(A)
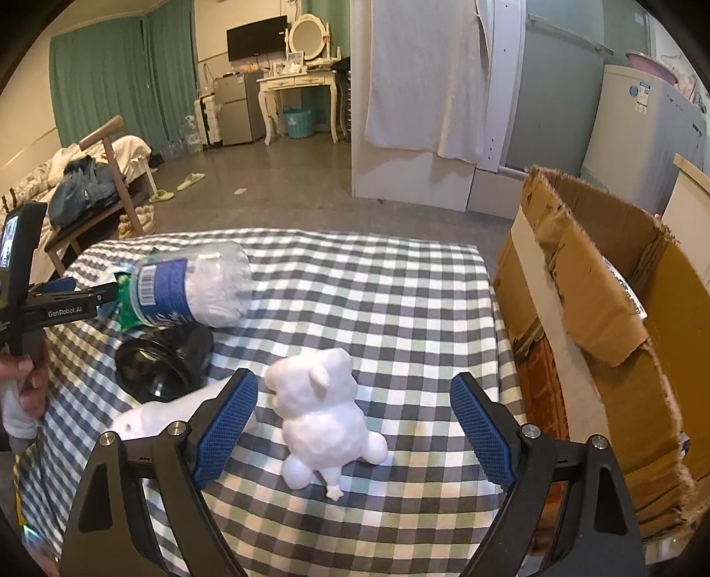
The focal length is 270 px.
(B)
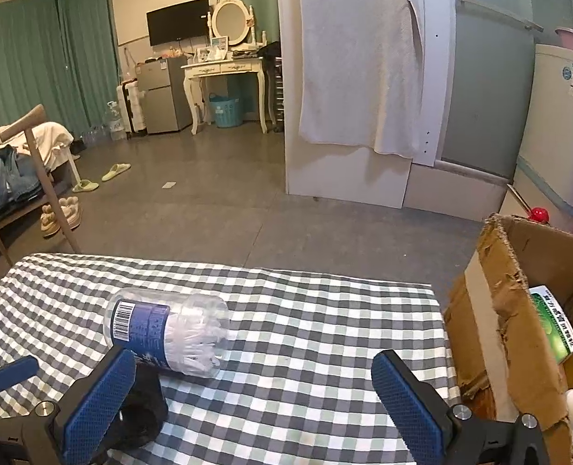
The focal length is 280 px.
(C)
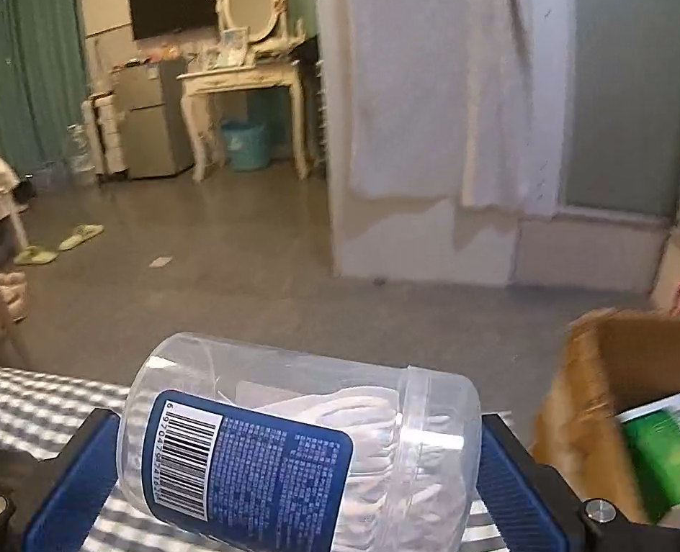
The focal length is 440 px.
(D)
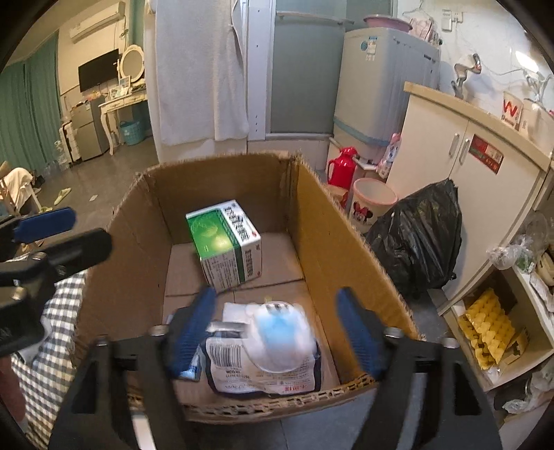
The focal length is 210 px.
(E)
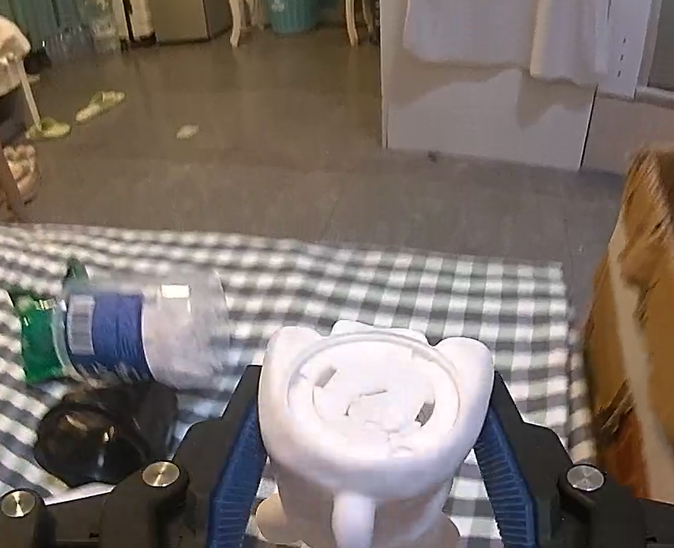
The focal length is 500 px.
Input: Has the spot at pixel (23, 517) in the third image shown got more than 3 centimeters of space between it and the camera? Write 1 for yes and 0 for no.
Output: 1
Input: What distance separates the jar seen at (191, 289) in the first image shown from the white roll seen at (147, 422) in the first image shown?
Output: 9.1 centimeters.
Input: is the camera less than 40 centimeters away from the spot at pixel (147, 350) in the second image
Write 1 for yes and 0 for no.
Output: 1
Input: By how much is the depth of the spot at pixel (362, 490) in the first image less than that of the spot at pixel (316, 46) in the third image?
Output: 218.9 centimeters.
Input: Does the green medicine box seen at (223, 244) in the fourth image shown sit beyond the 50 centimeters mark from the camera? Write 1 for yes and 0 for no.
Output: 0
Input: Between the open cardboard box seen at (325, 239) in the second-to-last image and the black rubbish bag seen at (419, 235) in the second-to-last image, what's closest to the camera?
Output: The open cardboard box.
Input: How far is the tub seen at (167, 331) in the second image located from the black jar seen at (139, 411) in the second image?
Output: 5.9 centimeters.
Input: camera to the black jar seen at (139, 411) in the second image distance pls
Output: 13.8 centimeters.
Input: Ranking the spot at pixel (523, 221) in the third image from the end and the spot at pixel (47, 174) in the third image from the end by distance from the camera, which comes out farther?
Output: The spot at pixel (47, 174) in the third image from the end.
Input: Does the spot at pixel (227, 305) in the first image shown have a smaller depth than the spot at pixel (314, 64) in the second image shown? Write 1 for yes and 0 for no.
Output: 1
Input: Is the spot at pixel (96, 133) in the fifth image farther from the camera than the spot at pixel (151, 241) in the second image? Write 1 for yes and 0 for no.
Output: 1
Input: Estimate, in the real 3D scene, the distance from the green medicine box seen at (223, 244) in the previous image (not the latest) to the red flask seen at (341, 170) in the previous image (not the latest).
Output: 96.8 centimeters.
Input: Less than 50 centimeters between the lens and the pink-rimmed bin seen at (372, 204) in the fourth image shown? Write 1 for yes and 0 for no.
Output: 0
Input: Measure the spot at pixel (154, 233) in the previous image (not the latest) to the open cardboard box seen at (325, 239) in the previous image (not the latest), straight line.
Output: 23.2 centimeters.
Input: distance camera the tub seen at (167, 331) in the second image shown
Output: 16.8 centimeters.
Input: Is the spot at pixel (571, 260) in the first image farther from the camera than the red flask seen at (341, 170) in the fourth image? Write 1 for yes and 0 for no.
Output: 0
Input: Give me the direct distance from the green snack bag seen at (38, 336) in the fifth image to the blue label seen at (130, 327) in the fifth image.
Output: 9.7 centimeters.
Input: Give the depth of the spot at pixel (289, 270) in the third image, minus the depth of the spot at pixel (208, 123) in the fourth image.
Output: 48.4 centimeters.
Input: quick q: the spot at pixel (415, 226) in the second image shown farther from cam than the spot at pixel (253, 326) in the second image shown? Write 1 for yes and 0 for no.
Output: 1
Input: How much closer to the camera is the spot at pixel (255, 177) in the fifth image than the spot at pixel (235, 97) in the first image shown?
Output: 58.2 centimeters.
